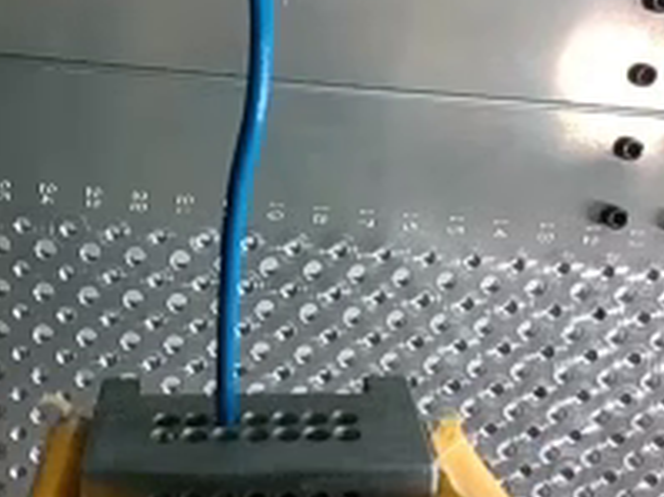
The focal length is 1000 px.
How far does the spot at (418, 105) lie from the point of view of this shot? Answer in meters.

0.436 m.

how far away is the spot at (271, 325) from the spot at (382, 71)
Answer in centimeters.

12.1 cm.

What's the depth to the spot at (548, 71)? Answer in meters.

0.438 m.

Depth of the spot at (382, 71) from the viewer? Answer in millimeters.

431 mm.

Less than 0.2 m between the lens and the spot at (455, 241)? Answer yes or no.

No.

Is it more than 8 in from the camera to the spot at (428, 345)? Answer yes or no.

Yes.

